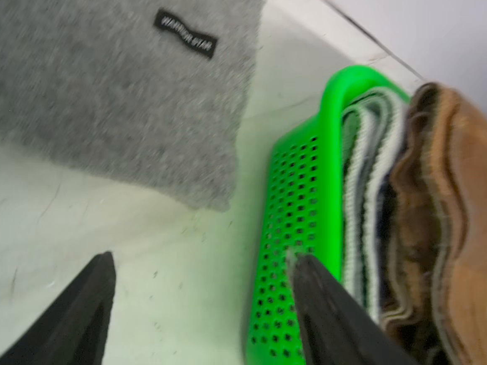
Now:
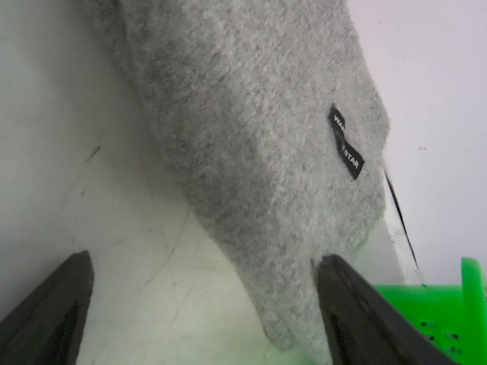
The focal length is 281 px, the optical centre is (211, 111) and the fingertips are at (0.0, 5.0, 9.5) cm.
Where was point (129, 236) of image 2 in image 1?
[11, 194]
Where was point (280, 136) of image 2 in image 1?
[81, 75]
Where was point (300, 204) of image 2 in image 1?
[131, 111]
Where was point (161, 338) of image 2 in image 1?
[71, 239]
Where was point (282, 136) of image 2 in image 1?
[84, 73]
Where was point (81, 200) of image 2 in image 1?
out of view
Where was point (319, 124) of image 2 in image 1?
[141, 37]
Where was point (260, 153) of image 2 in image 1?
[66, 98]
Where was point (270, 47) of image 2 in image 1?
[33, 18]
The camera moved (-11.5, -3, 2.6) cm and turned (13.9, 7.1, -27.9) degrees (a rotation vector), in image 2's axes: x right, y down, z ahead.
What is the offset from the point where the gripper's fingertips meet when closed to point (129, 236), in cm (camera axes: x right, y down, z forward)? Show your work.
Match in image 1: (11, 194)
Lens distortion: small
With the camera's turn undone = (11, 194) rotated by (-13.9, -7.1, 27.9) degrees = (-99, 149)
Disparity in x = -99 - 129 = -228 px
Pixels from centre = -99 - 211 = -310 px
Depth = (focal length * move right - pixels from centre * move ahead) / disparity = (281 * (-11.5) - (-310) * 2.6) / (-228) = (-3231.5 - (-806)) / (-228) = -2425.5 / (-228) = 10.6 cm
Right of the camera ~ -3.1 cm
Down from the camera ~ 4.4 cm
Offset = (right, down, depth) - fingertips = (-3.1, 4.4, 10.6) - (0.0, 5.0, 9.5) = (-3.1, -0.6, 1.1) cm
Is that point where the fingertips would close? maybe
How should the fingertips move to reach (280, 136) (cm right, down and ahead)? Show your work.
Match in image 1: (81, 75)
Lens distortion: small
With the camera's turn undone = (81, 75) rotated by (-13.9, -7.1, 27.9) degrees = (59, 73)
Disparity in x = 59 - 280 = -221 px
Pixels from centre = 59 - 211 = -152 px
Depth = (focal length * move right - pixels from centre * move ahead) / disparity = (281 * (-11.5) - (-152) * 2.6) / (-221) = (-3231.5 - (-395.2)) / (-221) = -2836.3 / (-221) = 12.8 cm
Right of the camera = (x - centre x) * depth / focal length = (280 - 211) * 12.8 / 281 = 3.1 cm
Down from the camera = (y - centre y) * depth / focal length = (136 - 111) * 12.8 / 281 = 1.1 cm
Offset = (right, down, depth) - fingertips = (3.1, 1.1, 12.8) - (0.0, 5.0, 9.5) = (3.1, -3.9, 3.3) cm
Is that point where the fingertips would close? no
